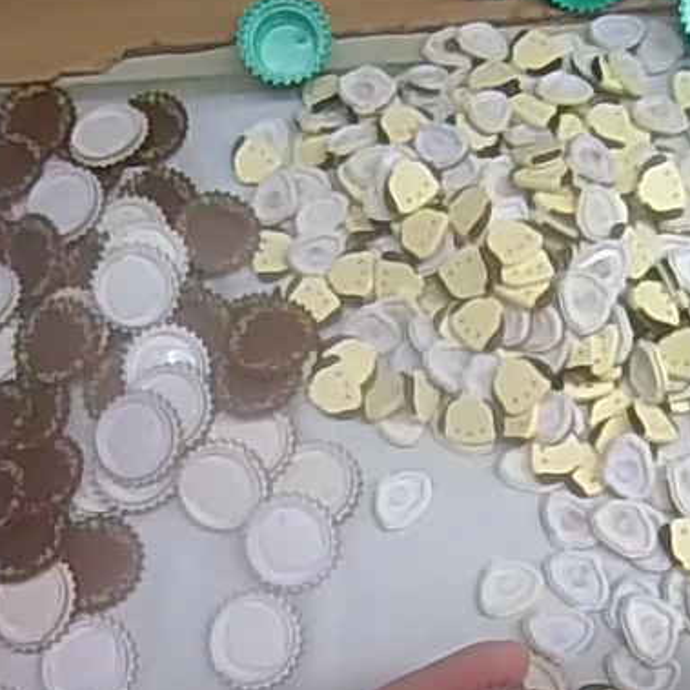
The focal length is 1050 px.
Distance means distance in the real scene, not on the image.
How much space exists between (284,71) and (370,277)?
8.8 centimetres

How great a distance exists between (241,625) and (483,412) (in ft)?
0.316

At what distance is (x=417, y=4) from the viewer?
1.272 ft

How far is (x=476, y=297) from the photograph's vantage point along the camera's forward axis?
32.6 centimetres

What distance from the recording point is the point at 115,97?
0.380 metres

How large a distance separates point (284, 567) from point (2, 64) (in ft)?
0.699

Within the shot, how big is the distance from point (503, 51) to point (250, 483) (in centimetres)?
17.8

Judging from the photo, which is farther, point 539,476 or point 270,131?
point 270,131

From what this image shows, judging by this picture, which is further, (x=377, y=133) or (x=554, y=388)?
(x=377, y=133)

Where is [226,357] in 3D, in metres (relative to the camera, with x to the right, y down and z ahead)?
(-0.037, 0.004, 0.332)

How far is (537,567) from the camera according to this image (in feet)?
1.013

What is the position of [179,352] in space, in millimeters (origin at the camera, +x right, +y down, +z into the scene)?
(-53, 2, 335)

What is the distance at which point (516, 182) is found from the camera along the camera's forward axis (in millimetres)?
332

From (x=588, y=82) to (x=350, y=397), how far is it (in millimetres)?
139

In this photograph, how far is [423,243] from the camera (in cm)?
33.6

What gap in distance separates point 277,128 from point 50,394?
0.122 meters

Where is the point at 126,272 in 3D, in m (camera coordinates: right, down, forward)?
(-0.070, -0.023, 0.336)

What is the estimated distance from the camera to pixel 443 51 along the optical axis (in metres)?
0.378

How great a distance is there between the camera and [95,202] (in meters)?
0.357

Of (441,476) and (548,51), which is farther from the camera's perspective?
(548,51)

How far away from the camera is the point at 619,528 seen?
30.7cm
